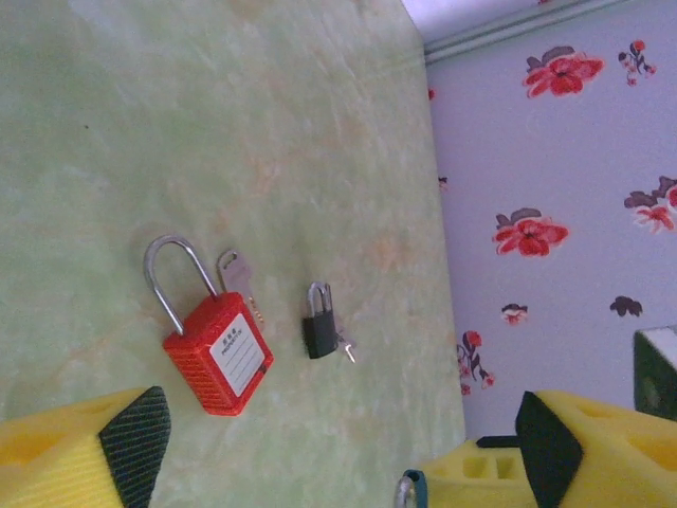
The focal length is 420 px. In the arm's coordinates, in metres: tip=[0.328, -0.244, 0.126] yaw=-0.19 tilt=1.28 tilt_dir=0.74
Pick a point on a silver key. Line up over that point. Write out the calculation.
Silver key: pixel (235, 272)
Spot straight below the gripper: (58, 388)
Gap right in the picture ≈ 0.078 m
Gap up in the picture ≈ 0.066 m
Picture right, in the arm's axes = (cos(yaw), sin(yaw)) = (cos(-0.19), sin(-0.19)) = (0.982, -0.189)
Picture up, in the arm's axes = (-sin(yaw), cos(yaw)) = (0.189, 0.982)
Move = gap right · picture right + gap up · picture up = 0.078 · (0.982, -0.189) + 0.066 · (0.189, 0.982) = (0.089, 0.050) m
Target = tip + move = (0.328, -0.244) + (0.089, 0.050) = (0.417, -0.194) m
Distance to move = √(0.089² + 0.050²) = 0.102 m
Already lined up (within 0.02 m)? 0.102 ≥ 0.02, so no
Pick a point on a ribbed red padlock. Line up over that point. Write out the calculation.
Ribbed red padlock: pixel (217, 352)
Spot straight below the gripper: (58, 388)
Gap right in the picture ≈ 0.053 m
Gap up in the picture ≈ 0.018 m
Picture right, in the arm's axes = (cos(yaw), sin(yaw)) = (cos(-0.19), sin(-0.19)) = (0.982, -0.189)
Picture up, in the arm's axes = (-sin(yaw), cos(yaw)) = (0.189, 0.982)
Move = gap right · picture right + gap up · picture up = 0.053 · (0.982, -0.189) + 0.018 · (0.189, 0.982) = (0.055, 0.008) m
Target = tip + move = (0.328, -0.244) + (0.055, 0.008) = (0.383, -0.236) m
Distance to move = √(0.055² + 0.008²) = 0.056 m
Already lined up (within 0.02 m)? 0.056 ≥ 0.02, so no
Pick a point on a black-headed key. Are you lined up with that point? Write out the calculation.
Black-headed key: pixel (321, 334)
Spot straight below the gripper: (58, 388)
Gap right in the picture ≈ 0.159 m
Gap up in the picture ≈ 0.045 m
Picture right, in the arm's axes = (cos(yaw), sin(yaw)) = (cos(-0.19), sin(-0.19)) = (0.982, -0.189)
Picture up, in the arm's axes = (-sin(yaw), cos(yaw)) = (0.189, 0.982)
Move = gap right · picture right + gap up · picture up = 0.159 · (0.982, -0.189) + 0.045 · (0.189, 0.982) = (0.165, 0.014) m
Target = tip + move = (0.328, -0.244) + (0.165, 0.014) = (0.493, -0.230) m
Distance to move = √(0.165² + 0.014²) = 0.166 m
Lined up (within 0.02 m)? 0.166 ≥ 0.02, so no
